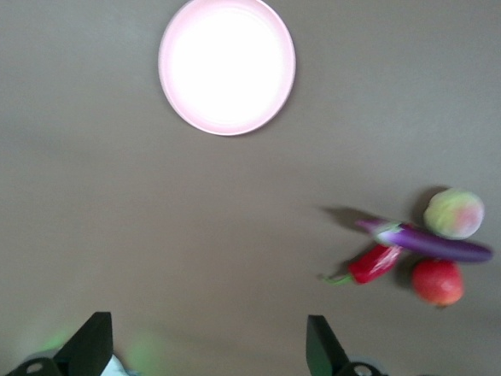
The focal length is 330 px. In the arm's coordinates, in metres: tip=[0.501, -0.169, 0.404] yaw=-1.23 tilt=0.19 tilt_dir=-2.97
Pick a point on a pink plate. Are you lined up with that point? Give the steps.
Pink plate: pixel (228, 64)
Spot straight below the gripper: (231, 179)
Offset right in the image ≈ -0.001 m
Offset up in the image ≈ 0.181 m
Image right, in the arm's axes = (cos(yaw), sin(yaw)) = (cos(-1.23), sin(-1.23)) = (0.334, -0.942)
Image up, in the arm's axes = (-sin(yaw), cos(yaw)) = (0.942, 0.334)
Move = offset right * image right + offset up * image up = -0.001 * (0.334, -0.942) + 0.181 * (0.942, 0.334) = (0.170, 0.061) m
Goal = tip + move = (0.501, -0.169) + (0.170, 0.061) = (0.671, -0.108) m
Distance to move = sqrt(0.170^2 + 0.061^2) = 0.181 m
Lined up (within 0.02 m)? 0.181 >= 0.02, so no
